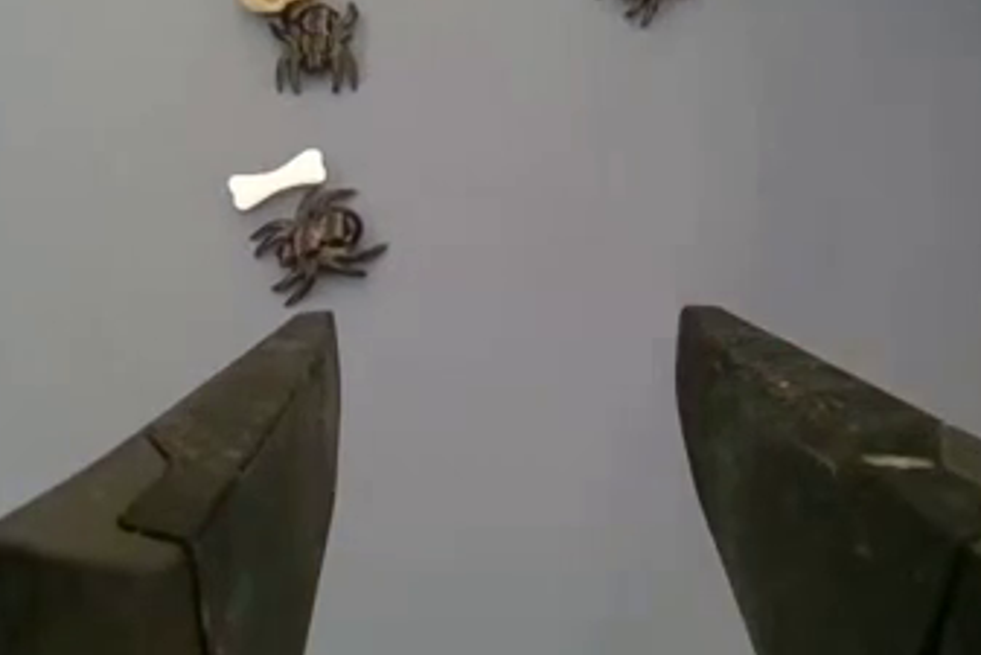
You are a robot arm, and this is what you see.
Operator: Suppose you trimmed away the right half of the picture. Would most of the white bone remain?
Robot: yes
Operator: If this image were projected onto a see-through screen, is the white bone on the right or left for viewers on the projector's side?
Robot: left
